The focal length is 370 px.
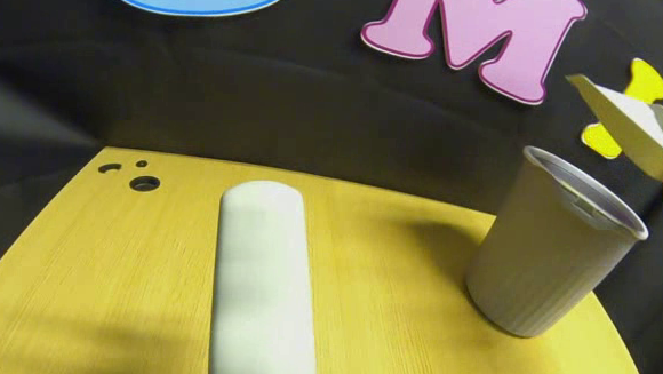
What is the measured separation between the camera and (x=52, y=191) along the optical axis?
1.904 ft

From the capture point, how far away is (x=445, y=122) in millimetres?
635

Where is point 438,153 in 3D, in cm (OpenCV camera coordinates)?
(20.2, -7.7, 67.4)

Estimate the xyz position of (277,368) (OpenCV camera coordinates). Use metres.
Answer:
(-0.016, 0.065, 0.101)

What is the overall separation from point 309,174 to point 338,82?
21.0 centimetres

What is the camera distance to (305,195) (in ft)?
2.063

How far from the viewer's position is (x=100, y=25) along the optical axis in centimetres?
45.3

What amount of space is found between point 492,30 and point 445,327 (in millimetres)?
529

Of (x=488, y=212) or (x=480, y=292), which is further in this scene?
(x=488, y=212)

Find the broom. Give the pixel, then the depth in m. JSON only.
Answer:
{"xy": [260, 326], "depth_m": 0.111}

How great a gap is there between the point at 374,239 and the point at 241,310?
46.0 cm

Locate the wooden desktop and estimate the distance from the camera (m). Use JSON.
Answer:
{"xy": [77, 348], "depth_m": 0.254}

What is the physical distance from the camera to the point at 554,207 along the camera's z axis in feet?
1.254

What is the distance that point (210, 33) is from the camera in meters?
0.506

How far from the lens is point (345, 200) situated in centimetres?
64.8

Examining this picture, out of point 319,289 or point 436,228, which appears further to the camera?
point 436,228

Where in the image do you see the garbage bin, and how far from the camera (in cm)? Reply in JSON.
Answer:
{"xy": [551, 239], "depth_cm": 39.3}

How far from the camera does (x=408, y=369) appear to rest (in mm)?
350

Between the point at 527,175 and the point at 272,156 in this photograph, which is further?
the point at 272,156

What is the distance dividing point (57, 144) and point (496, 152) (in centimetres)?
83.9
